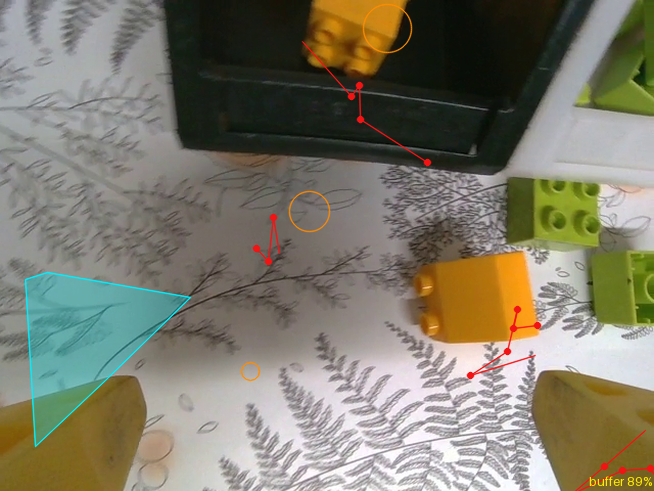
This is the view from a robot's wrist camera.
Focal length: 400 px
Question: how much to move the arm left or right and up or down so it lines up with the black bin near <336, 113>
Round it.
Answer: Left: 0 inches, then up: 2 inches

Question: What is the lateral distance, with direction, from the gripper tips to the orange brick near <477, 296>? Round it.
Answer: Right: 2 inches

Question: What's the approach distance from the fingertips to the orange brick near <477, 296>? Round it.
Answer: About 2 inches

